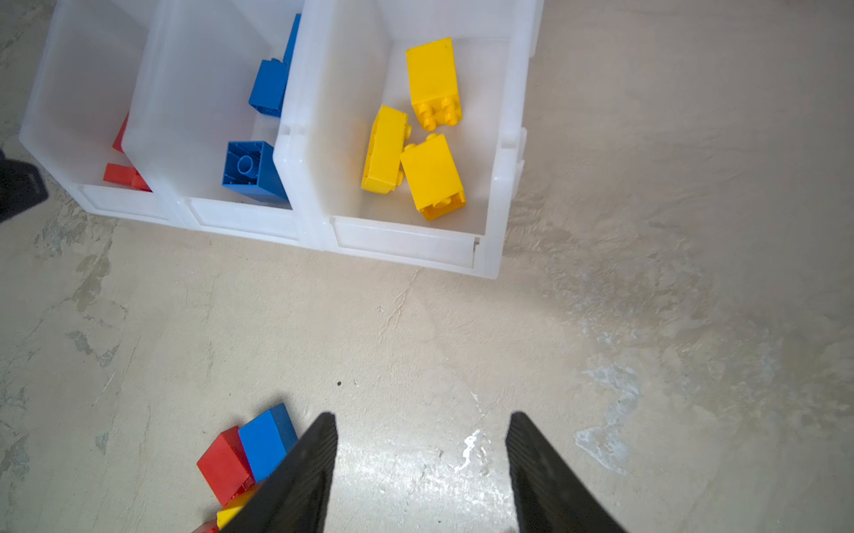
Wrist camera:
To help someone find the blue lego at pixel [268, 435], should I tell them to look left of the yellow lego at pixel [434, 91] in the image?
yes

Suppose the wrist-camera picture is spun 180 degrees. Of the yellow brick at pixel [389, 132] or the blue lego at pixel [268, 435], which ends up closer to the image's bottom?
the yellow brick

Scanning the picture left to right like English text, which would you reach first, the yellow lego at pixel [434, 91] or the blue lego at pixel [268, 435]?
the blue lego

